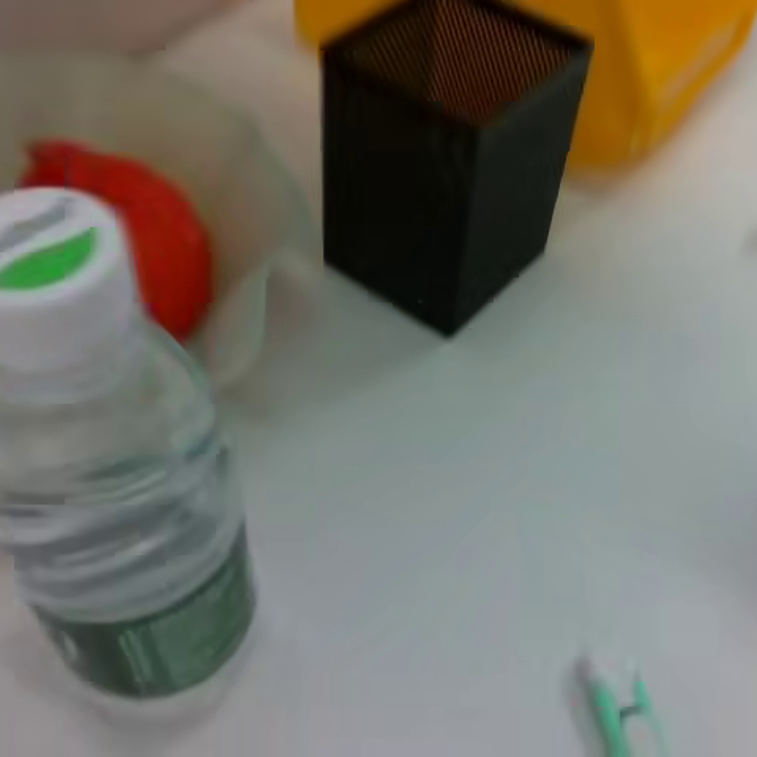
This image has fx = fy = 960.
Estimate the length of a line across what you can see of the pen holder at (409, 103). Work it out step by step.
Physical size ≈ 9.9 cm
Edge pixels: (323, 133), (557, 189)
Size in the image = √((557 - 323)² + (189 - 133)²) = 241 px
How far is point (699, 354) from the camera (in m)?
0.422
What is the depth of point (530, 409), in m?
0.396
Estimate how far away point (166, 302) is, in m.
0.370
